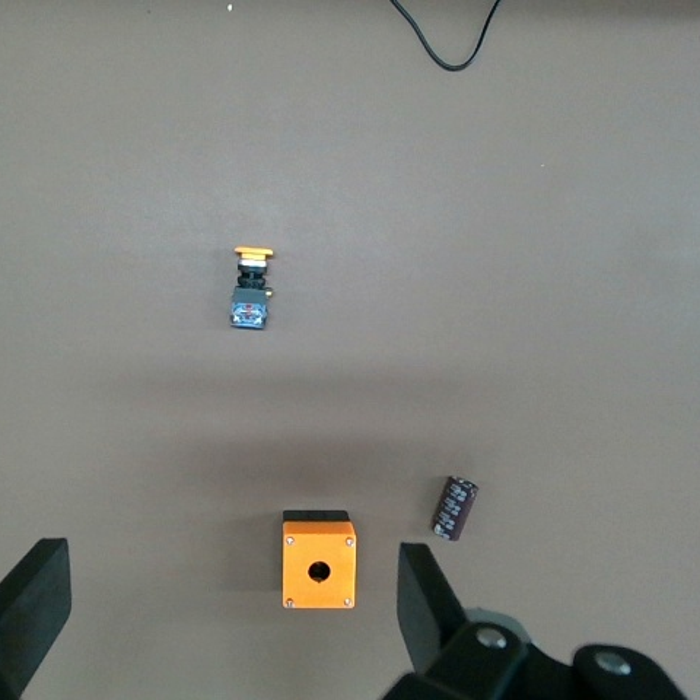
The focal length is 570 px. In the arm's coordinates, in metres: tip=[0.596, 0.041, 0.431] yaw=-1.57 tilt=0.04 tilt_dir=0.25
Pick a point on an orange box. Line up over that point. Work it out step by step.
Orange box: pixel (318, 560)
Spot straight below the gripper: (265, 375)
Offset right in the image ≈ 0.051 m
Offset up in the image ≈ -0.179 m
Image right, in the arm's axes = (cos(yaw), sin(yaw)) = (cos(-1.57), sin(-1.57)) = (0.001, -1.000)
Image up, in the arm's axes = (-sin(yaw), cos(yaw)) = (1.000, 0.001)
Move = offset right × image right + offset up × image up = 0.051 × (0.001, -1.000) + (-0.179) × (1.000, 0.001) = (-0.179, -0.051) m
New position = tip + move = (0.596, 0.041) + (-0.179, -0.051) = (0.417, -0.010) m
Length of the move = √((-0.179)² + (-0.051)²) = 0.186 m
Lined up to begin with (within 0.02 m)? 0.186 ≥ 0.02, so no
